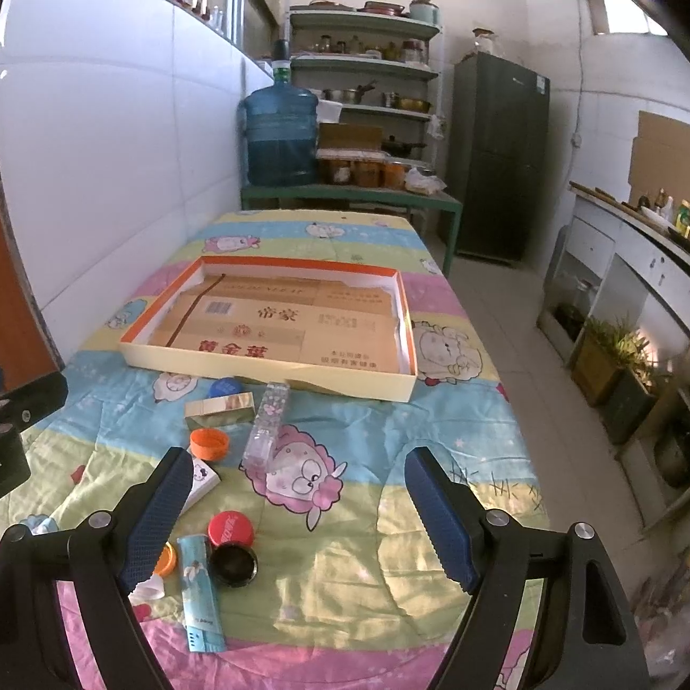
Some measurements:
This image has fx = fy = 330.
**Edge to edge, how wide is the orange cap at (208, 444) (centimetres)? A rough figure will do.**
3

**Is the red cap at (229, 525) or is the orange cap at (208, 444) the farther one from the camera?**
orange cap

